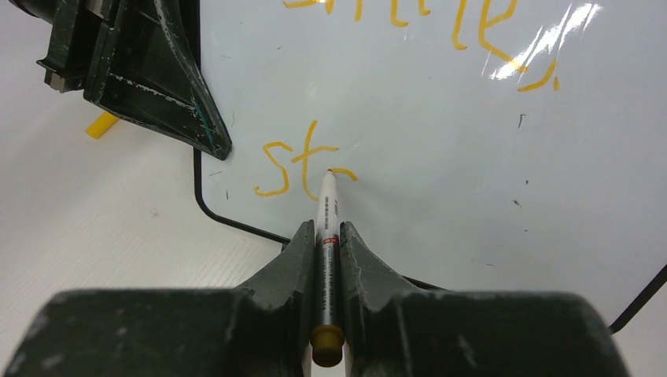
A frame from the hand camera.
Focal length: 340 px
Tell me how far into the scene pixel x=598, y=73 sits, measured from the camera.
15.6 cm
I'm trying to figure out if pixel x=514, y=64 or pixel x=77, y=159 is closer to the camera. Which?
pixel x=514, y=64
Pixel x=661, y=147 or pixel x=178, y=86, which one's closer?
pixel x=661, y=147
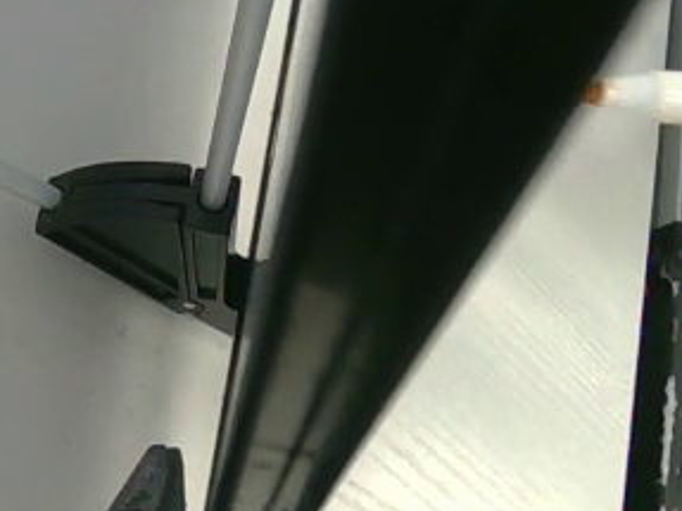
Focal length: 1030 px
Tell me how far into the scene pixel x=93, y=41 sits, measured from the camera.
24.3 cm
I'm trying to figure out if pixel x=602, y=326 or pixel x=77, y=267 is closer to the camera. Which?
pixel x=77, y=267
Pixel x=540, y=440 or pixel x=569, y=253, which one's closer?
pixel x=540, y=440
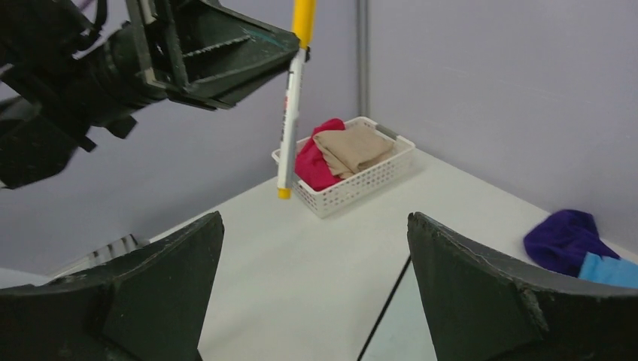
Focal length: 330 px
Tell me how far into the scene pixel x=521, y=84 sits, measured from the camera.
63.1 cm
I'm trying to figure out if pixel x=134, y=150 or pixel x=360, y=49 is closer to the camera. Which?
pixel x=134, y=150
Pixel x=325, y=71 or pixel x=78, y=344, which one's closer?
pixel x=78, y=344
